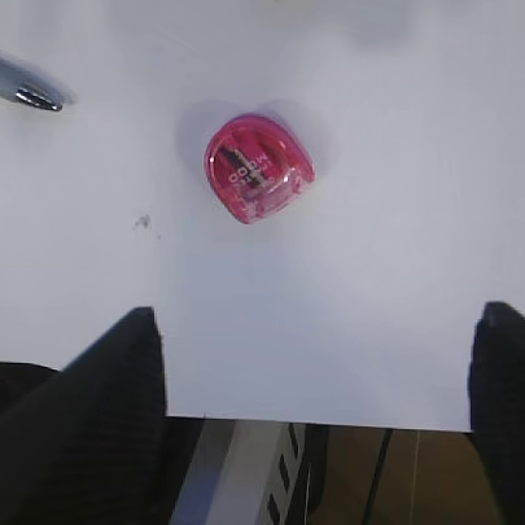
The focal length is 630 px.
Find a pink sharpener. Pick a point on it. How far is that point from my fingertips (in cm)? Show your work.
Where the fingertips would meet: at (312, 322), depth ≈ 12.1 cm
Pink sharpener: at (258, 167), depth ≈ 24.9 cm
Ahead = object depth − fingertip depth = 24.9 − 12.1 = 12.8 cm
Right of the fingertips ≈ -2.2 cm
Down from the fingertips ≈ -3.4 cm
Total distance = √(ahead² + right² + down²) = √(12.8² + (-2.2)² + (-3.4)²) = 13.4 cm
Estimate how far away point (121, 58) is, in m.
0.256
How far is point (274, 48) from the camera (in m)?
0.252
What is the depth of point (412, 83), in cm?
25.3
